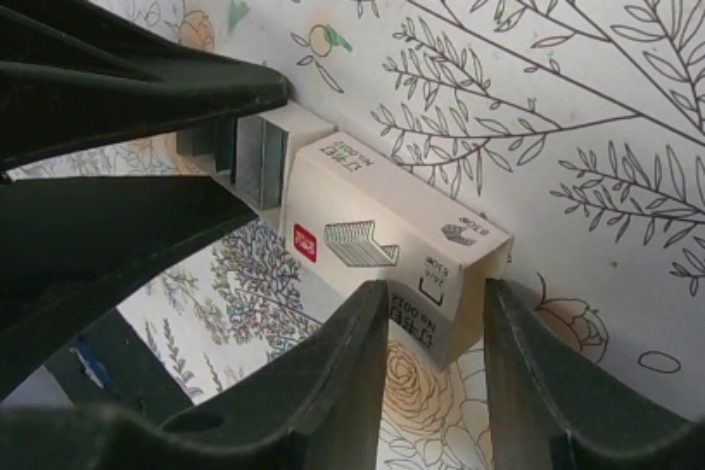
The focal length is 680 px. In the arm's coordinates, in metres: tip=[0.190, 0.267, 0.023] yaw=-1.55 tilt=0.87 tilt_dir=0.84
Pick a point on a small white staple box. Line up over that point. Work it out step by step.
Small white staple box: pixel (362, 218)
Spot straight below the gripper: (435, 295)
Gap right in the picture ≈ -0.018 m
Gap up in the picture ≈ 0.015 m
Picture right, in the arm's axes = (cos(yaw), sin(yaw)) = (cos(-1.55), sin(-1.55)) = (0.021, -1.000)
Picture up, in the arm's axes = (-sin(yaw), cos(yaw)) = (1.000, 0.021)
Move = gap right × picture right + gap up × picture up = -0.018 × (0.021, -1.000) + 0.015 × (1.000, 0.021) = (0.015, 0.018) m
New position = tip + move = (0.190, 0.267) + (0.015, 0.018) = (0.205, 0.285) m
Length of the move = √(0.015² + 0.018²) = 0.023 m
Lined up before moving (within 0.02 m)? 0.023 ≥ 0.02, so no
